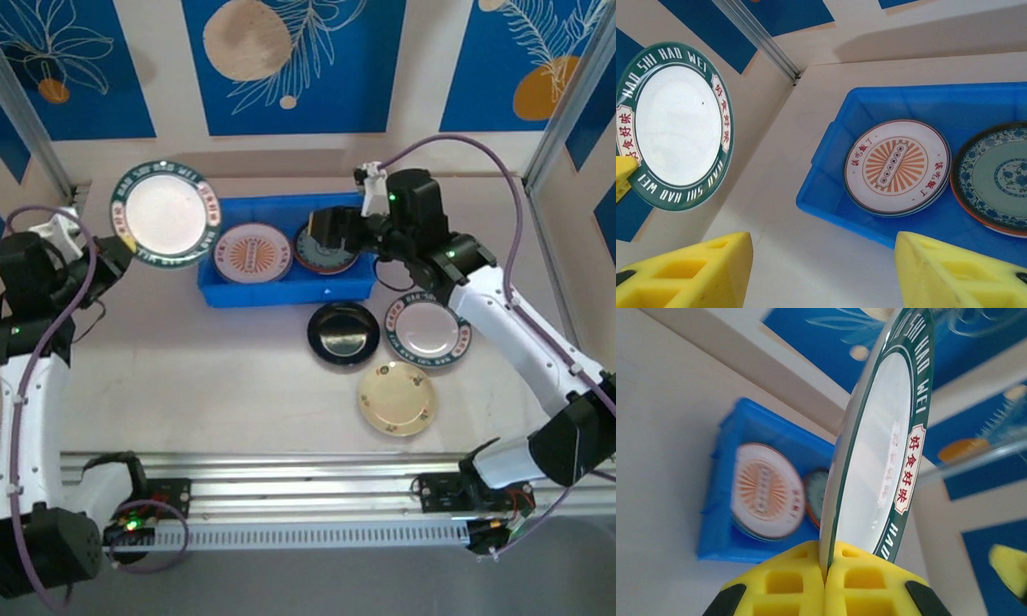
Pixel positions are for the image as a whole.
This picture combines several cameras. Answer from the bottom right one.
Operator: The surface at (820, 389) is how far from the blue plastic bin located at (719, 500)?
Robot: roughly 39.6 cm
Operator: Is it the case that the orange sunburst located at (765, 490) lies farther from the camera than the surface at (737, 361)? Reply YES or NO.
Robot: NO
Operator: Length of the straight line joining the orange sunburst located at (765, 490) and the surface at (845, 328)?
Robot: roughly 34.7 cm
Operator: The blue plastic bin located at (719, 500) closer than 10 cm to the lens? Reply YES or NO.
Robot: NO
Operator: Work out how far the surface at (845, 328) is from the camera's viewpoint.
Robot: roughly 48.9 cm
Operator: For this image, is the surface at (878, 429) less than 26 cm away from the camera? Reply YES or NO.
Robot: YES
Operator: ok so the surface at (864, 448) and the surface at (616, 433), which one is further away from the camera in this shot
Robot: the surface at (616, 433)
